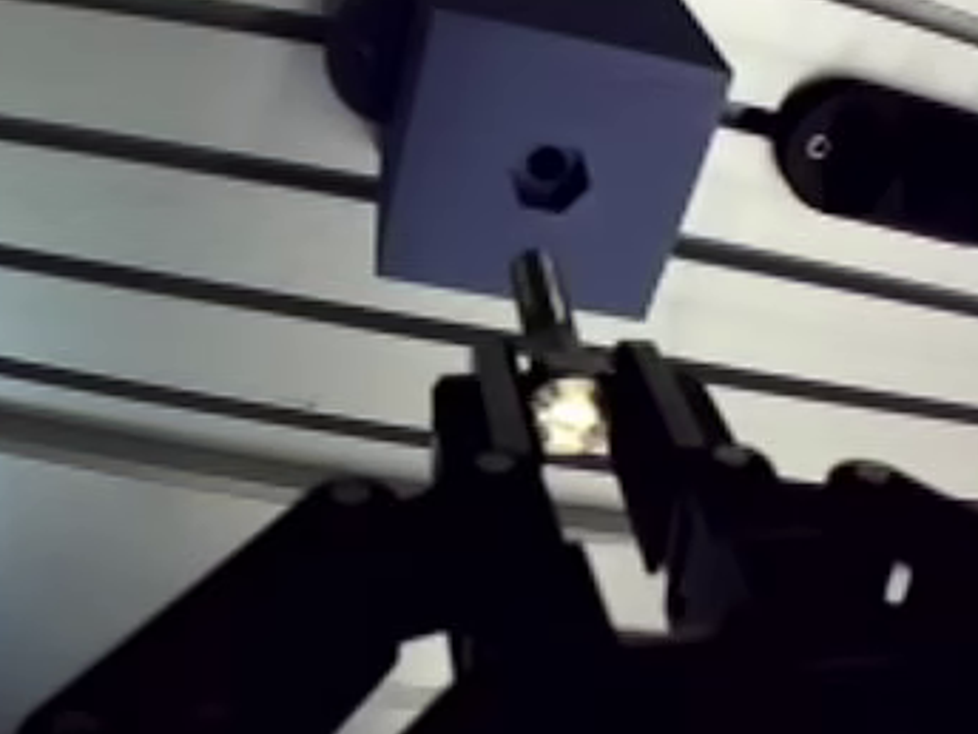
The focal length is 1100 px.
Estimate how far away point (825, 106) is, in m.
0.317
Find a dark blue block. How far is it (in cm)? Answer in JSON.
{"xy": [561, 69], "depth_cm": 25.1}
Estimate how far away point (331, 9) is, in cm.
31.7
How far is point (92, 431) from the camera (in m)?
0.409
